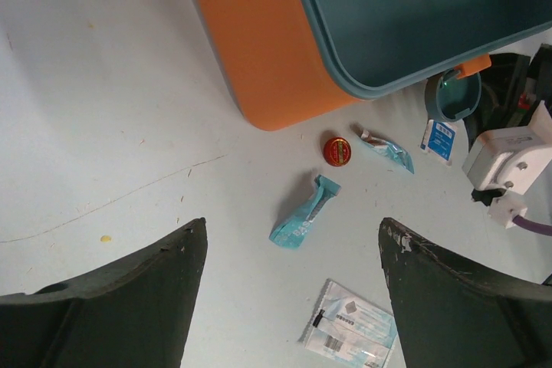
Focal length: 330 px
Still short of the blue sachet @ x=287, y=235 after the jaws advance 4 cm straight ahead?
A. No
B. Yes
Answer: B
